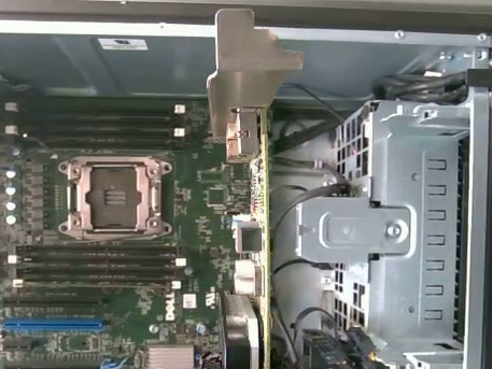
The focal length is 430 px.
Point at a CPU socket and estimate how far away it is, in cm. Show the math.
Pixel: (114, 192)
Opposite edges: (68, 198), (160, 198)
Apparent size = 160 - 68 = 92 px
True size: about 8.4 cm
Depth = focal length * true size / apparent size = 430 * 8.4 / 92 = 39.3 cm
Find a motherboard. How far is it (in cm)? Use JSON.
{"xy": [90, 232], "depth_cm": 38.4}
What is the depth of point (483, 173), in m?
0.249
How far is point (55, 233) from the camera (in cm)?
38.6
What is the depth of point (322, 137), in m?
0.412
